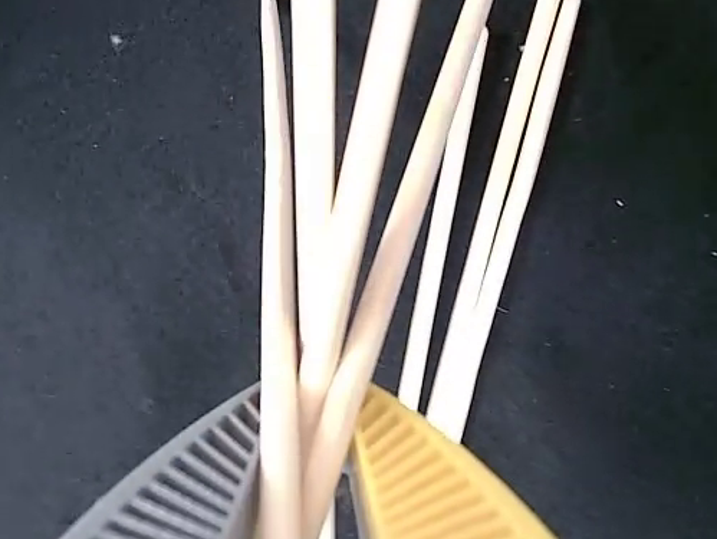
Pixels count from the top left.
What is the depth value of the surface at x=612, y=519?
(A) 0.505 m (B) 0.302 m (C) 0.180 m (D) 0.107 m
C
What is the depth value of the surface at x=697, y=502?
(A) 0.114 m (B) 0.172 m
B
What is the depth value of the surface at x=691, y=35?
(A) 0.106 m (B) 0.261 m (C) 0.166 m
C
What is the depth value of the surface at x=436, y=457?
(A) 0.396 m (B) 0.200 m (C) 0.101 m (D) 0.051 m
C
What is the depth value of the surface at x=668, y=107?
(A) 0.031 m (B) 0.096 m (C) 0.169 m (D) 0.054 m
C
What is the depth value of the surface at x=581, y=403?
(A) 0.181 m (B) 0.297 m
A
